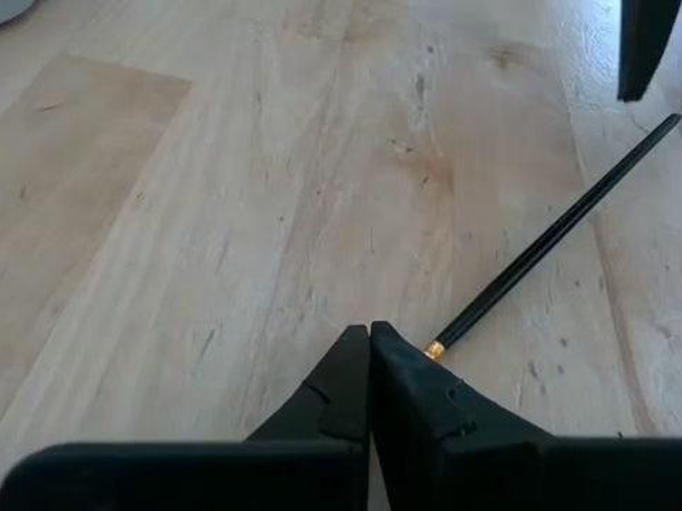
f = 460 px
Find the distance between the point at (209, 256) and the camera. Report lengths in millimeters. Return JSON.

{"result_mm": 130}

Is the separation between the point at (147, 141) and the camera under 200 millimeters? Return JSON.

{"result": true}

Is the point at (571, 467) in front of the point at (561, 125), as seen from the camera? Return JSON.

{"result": true}

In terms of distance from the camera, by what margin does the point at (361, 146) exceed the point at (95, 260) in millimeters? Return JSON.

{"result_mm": 44}

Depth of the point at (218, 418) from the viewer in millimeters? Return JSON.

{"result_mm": 105}

